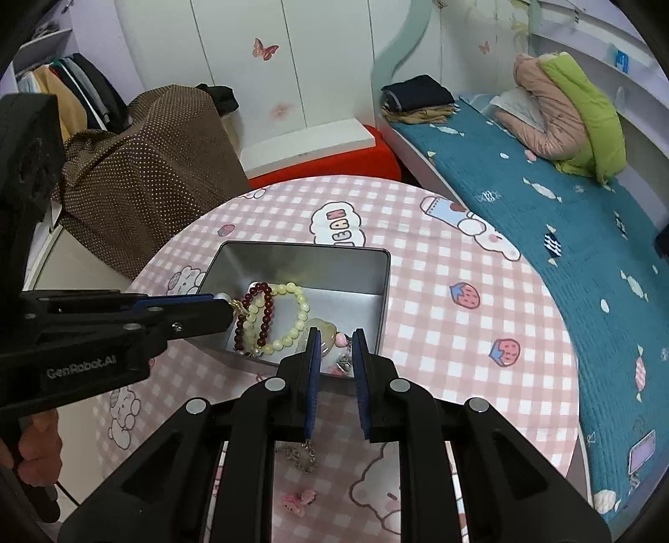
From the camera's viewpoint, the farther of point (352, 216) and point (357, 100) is point (357, 100).
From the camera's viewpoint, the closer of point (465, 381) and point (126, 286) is point (465, 381).
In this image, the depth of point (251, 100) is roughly 102.8 centimetres.
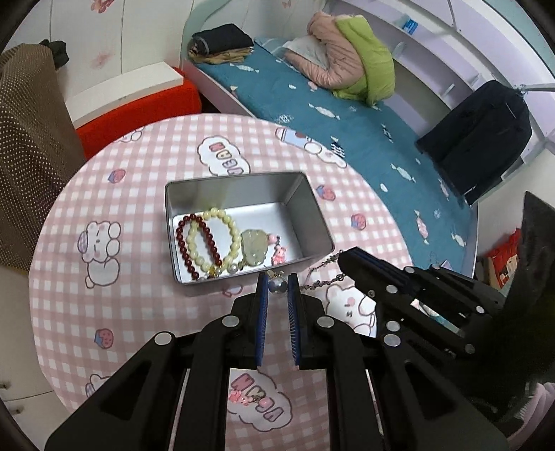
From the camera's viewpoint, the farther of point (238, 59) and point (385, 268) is point (238, 59).
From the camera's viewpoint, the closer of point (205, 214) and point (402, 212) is point (205, 214).
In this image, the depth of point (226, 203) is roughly 24.6 centimetres.
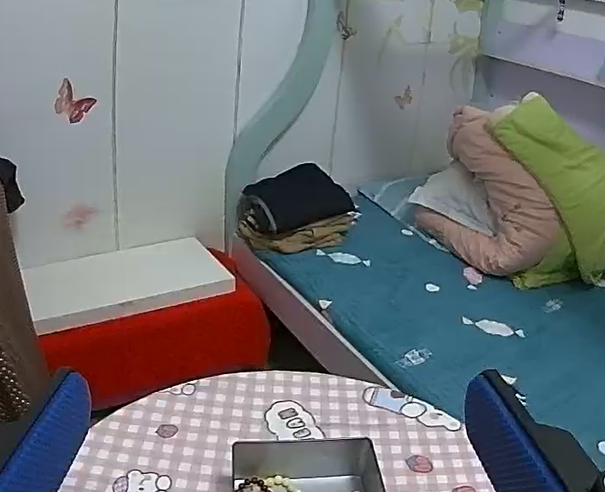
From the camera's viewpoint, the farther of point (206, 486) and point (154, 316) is point (154, 316).
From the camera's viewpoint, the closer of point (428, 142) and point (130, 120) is point (130, 120).
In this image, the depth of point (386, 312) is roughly 136.7 centimetres.
